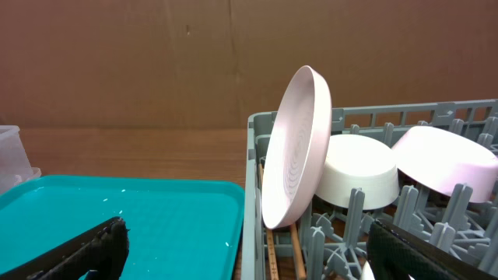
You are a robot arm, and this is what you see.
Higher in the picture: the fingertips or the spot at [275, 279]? the fingertips
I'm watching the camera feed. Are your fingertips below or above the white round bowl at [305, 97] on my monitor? below
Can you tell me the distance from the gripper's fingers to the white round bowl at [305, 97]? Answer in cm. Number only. 24.0
